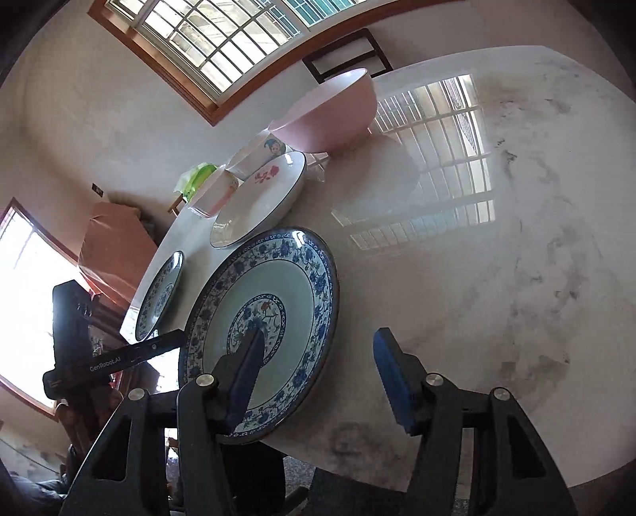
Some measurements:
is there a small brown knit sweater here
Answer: No
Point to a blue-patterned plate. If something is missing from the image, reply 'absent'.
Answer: x=274, y=289
